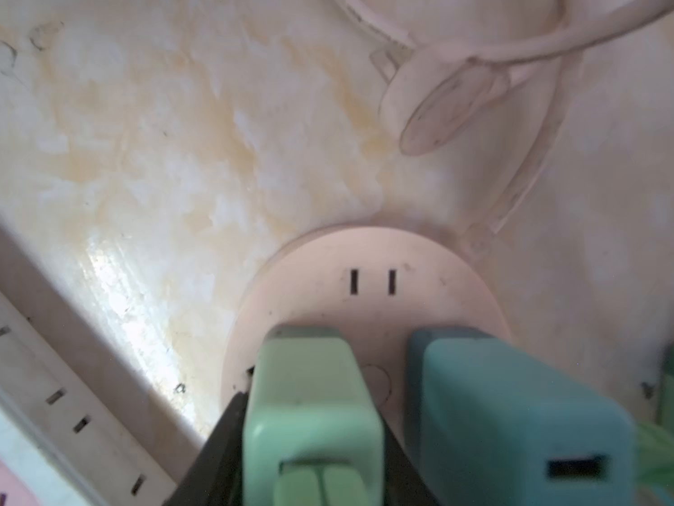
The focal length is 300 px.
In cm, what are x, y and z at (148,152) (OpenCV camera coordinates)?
(-7.6, -3.8, 11.2)

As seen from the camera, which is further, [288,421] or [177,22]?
[177,22]

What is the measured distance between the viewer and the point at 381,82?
4.99 inches

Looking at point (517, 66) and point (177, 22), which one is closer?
point (177, 22)

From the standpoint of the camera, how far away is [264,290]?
3.80 inches

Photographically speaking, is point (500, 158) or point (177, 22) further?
point (500, 158)

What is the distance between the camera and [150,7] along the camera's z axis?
0.107 m

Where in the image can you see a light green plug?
(306,380)

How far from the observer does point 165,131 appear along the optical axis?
0.368ft

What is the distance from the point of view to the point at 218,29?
0.113 metres

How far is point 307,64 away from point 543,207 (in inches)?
4.61

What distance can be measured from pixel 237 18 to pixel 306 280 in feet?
0.339

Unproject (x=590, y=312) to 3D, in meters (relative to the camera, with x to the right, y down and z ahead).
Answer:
(0.111, 0.024, 0.153)

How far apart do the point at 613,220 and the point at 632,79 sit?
0.058 meters

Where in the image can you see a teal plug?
(499, 399)

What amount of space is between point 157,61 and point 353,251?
105mm

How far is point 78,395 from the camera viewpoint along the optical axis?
0.105m

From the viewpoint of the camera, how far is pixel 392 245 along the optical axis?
0.102 metres

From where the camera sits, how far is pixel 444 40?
0.425 feet
